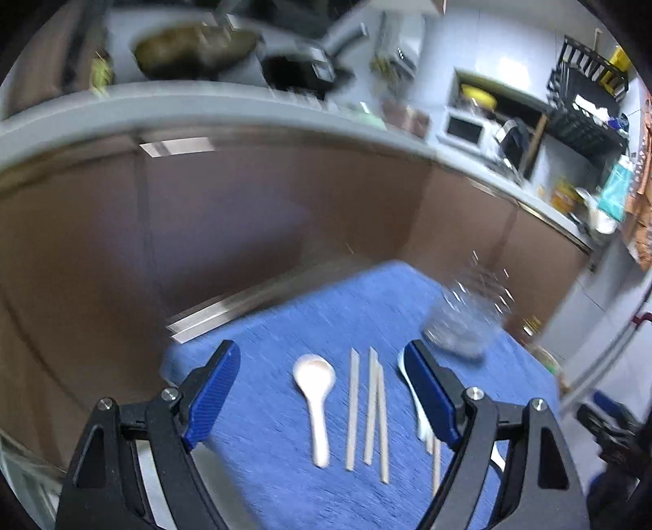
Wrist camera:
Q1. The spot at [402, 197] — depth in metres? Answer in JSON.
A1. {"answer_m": 0.924}

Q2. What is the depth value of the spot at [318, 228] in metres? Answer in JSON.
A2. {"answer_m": 0.600}

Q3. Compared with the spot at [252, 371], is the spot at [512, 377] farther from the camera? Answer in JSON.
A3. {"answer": true}

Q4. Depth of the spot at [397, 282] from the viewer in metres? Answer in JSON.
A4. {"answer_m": 0.582}

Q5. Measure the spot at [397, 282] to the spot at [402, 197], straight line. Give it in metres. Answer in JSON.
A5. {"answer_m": 0.489}

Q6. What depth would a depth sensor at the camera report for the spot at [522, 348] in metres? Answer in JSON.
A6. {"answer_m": 0.451}

